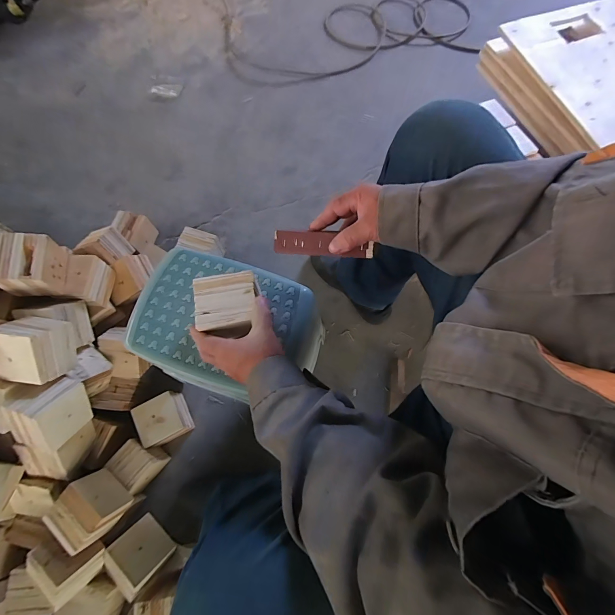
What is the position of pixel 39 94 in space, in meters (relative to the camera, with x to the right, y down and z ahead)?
(-0.977, -0.778, 1.180)

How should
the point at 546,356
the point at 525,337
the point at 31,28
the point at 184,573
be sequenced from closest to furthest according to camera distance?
the point at 546,356, the point at 525,337, the point at 184,573, the point at 31,28

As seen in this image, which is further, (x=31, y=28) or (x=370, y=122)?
(x=31, y=28)

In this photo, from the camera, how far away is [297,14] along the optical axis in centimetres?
130.0

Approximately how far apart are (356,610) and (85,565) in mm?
684

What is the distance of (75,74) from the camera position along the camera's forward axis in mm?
1199

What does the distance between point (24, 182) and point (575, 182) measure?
1.44 metres

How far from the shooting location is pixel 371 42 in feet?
4.16

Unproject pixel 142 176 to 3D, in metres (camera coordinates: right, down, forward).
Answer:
(-0.534, -0.423, 1.046)

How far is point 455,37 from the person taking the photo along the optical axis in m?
1.27

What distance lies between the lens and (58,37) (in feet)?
4.08

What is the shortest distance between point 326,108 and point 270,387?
43.34 inches

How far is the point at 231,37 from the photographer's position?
51.12 inches

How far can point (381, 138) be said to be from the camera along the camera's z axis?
3.534ft

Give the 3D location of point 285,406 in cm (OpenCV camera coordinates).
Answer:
(-2.5, 11.5, 37.4)

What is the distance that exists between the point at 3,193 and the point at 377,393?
1.33 m

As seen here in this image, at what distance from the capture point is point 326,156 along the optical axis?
103.4 cm

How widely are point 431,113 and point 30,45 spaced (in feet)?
5.44

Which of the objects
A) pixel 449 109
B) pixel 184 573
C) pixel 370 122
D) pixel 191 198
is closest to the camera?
pixel 184 573

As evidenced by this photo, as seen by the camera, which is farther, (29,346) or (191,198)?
(191,198)

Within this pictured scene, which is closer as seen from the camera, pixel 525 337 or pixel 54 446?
pixel 525 337

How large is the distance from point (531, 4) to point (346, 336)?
5.651 ft

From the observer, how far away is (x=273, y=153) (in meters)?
1.06
